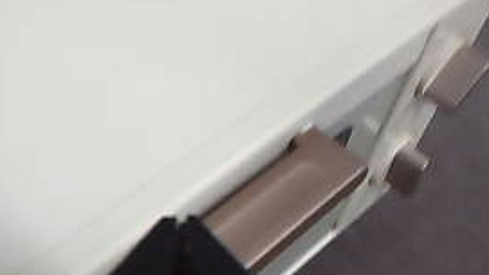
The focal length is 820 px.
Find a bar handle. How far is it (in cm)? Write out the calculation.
Position in the image: (284, 208)
Edges: (264, 170), (309, 223)
Size in pixels = √((309 − 264)² + (223 − 170)²) = 70 px
Physical size ≈ 2.5 cm
Depth = focal length × physical size / size in pixels = 820 × 2.5 / 70 = 29.3 cm
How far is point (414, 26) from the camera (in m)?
0.343
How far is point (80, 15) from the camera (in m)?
0.321
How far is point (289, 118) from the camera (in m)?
0.297
